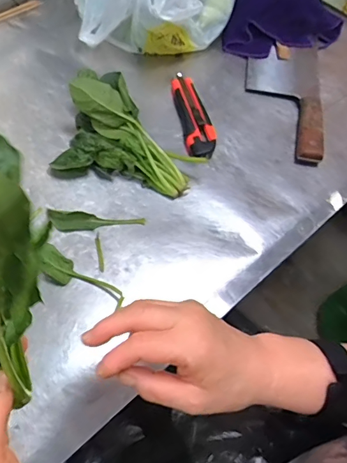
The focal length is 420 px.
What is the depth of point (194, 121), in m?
0.609
